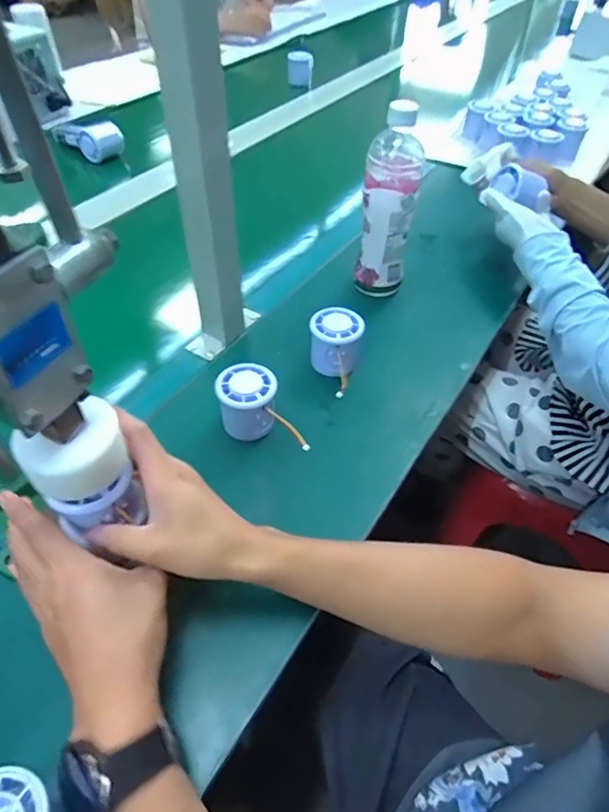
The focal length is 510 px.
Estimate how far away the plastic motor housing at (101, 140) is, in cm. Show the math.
Opposite edges: (77, 142), (125, 142)
Real size: about 8.7 cm
Size in pixels = 125 - 77 = 48 px
Distance = focal length * real size / size in pixels = 510 * 8.7 / 48 = 92.4 cm
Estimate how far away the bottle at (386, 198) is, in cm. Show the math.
Opposite edges: (402, 99), (382, 297)
Real size: about 24.1 cm
Size in pixels = sqrt((402 - 382)^2 + (297 - 99)^2) = 199 px
Distance = focal length * real size / size in pixels = 510 * 24.1 / 199 = 61.8 cm
